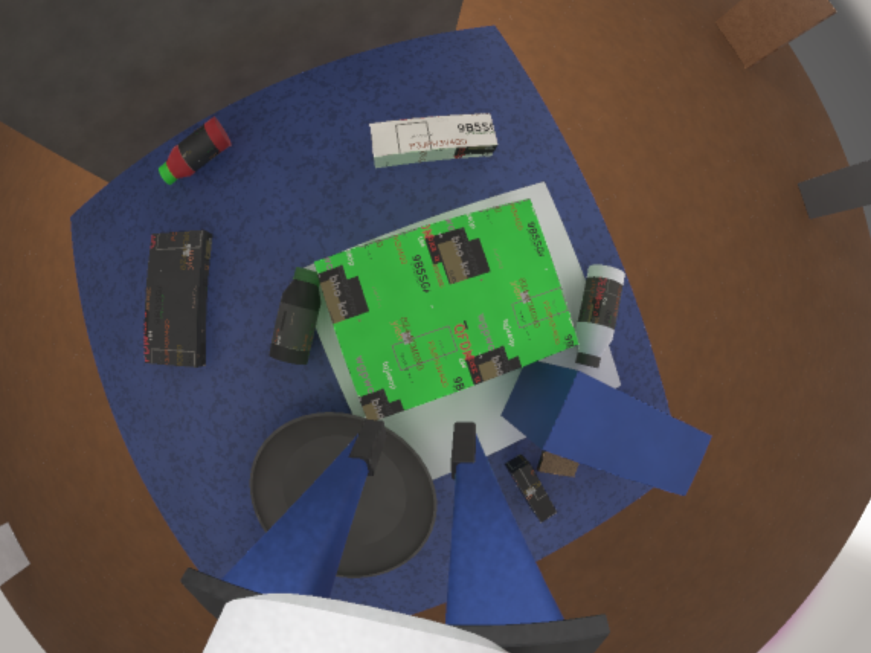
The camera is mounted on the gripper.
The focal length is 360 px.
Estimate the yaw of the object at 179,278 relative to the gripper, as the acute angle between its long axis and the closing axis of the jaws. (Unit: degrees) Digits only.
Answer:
88
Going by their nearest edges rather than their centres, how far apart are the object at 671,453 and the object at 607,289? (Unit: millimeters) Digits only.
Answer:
19
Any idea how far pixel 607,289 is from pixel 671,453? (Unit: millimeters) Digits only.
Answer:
200
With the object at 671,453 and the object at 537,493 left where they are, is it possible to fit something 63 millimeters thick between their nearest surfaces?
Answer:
no
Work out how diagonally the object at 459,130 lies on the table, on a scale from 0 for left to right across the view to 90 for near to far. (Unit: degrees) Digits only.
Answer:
10
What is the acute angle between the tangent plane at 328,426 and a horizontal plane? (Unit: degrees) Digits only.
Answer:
33
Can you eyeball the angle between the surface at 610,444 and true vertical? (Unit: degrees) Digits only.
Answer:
90
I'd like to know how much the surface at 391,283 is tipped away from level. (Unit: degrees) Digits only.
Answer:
0
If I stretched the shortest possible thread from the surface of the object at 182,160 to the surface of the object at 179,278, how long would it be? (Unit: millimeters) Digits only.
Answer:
65
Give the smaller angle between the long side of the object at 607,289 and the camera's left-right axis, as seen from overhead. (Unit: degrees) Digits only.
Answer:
75
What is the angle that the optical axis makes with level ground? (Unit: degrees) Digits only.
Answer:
84
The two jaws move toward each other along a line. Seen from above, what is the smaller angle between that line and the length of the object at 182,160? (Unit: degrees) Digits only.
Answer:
34
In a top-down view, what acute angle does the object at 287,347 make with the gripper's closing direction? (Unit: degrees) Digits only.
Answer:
76
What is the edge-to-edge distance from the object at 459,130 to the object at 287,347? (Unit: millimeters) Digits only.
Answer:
143
